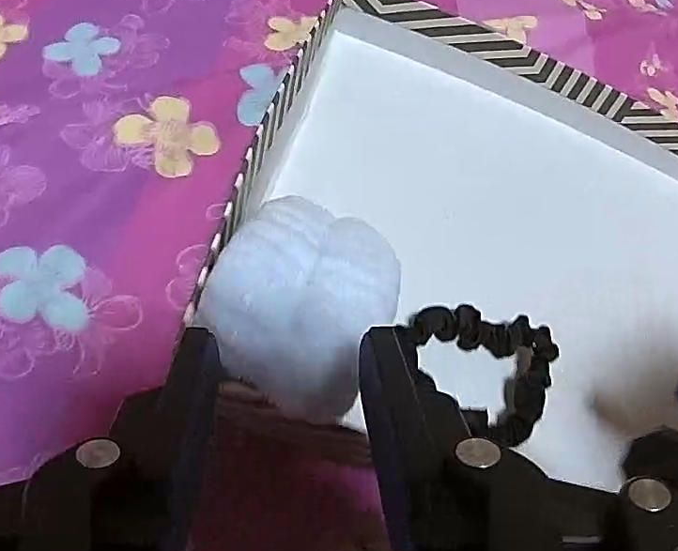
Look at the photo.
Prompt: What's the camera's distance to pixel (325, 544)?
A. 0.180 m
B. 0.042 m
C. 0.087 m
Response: A.

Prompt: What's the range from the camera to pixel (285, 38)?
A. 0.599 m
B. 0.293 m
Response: B.

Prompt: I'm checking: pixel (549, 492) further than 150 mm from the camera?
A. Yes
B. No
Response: B.

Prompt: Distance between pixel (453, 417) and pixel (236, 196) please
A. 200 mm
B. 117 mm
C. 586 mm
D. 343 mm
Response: B.

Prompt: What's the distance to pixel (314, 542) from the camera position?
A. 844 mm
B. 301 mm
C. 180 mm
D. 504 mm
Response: C.

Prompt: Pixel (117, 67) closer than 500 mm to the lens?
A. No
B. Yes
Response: B.

